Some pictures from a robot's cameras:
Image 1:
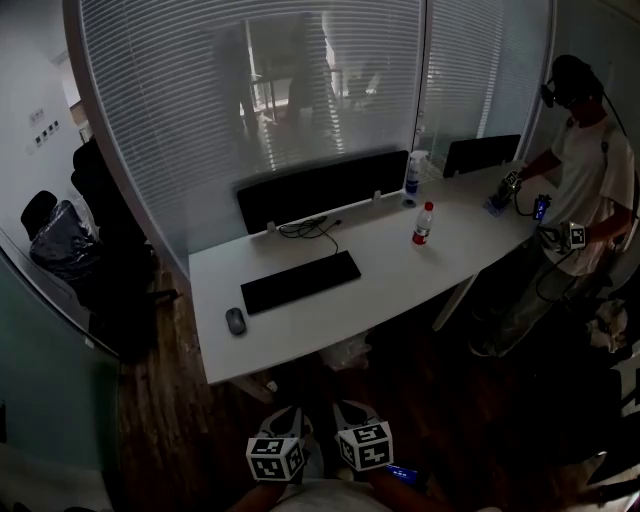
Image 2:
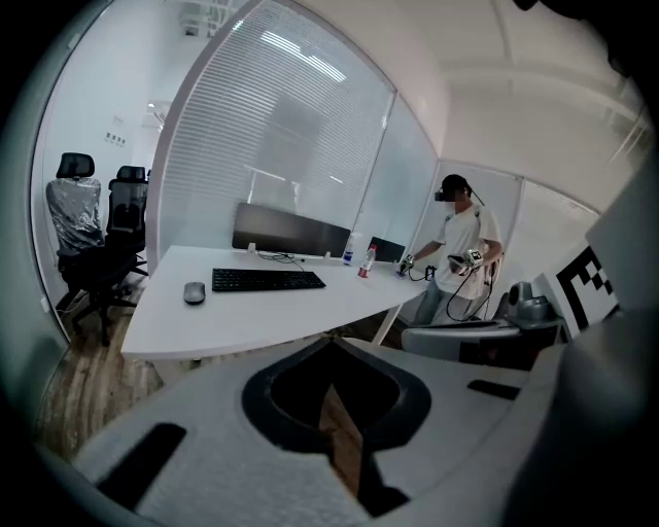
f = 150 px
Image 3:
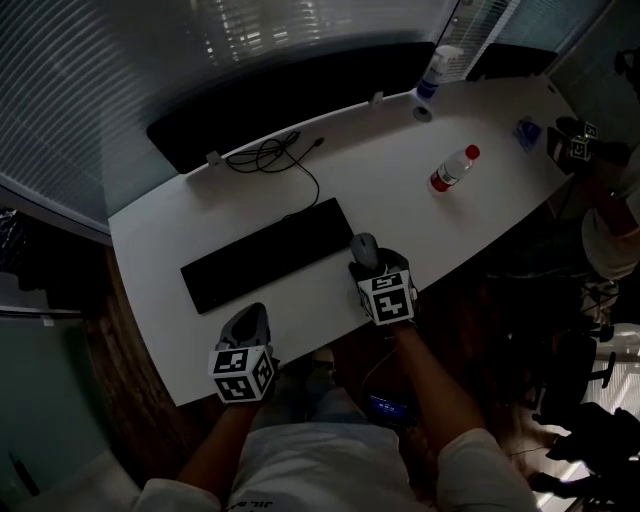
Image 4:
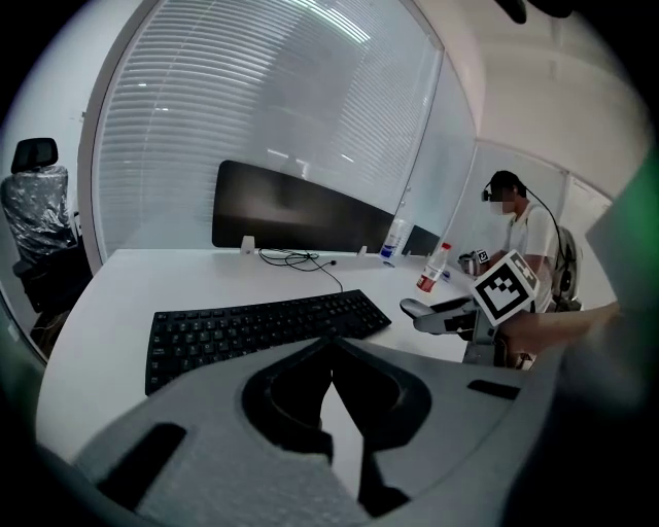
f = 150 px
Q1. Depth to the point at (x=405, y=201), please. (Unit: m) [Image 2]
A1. about 1.550 meters

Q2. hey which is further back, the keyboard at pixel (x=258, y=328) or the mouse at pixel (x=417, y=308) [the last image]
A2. the mouse

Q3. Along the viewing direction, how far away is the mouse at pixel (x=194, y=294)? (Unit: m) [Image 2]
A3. about 0.345 meters

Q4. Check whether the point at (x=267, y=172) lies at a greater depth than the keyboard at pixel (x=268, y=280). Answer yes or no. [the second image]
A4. yes

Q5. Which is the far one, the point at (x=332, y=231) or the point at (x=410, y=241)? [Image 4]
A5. the point at (x=410, y=241)

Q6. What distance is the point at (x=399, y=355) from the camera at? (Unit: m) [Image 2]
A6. about 0.073 meters

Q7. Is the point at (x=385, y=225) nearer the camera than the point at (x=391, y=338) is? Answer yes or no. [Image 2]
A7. yes

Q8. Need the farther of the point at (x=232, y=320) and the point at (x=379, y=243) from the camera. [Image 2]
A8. the point at (x=379, y=243)

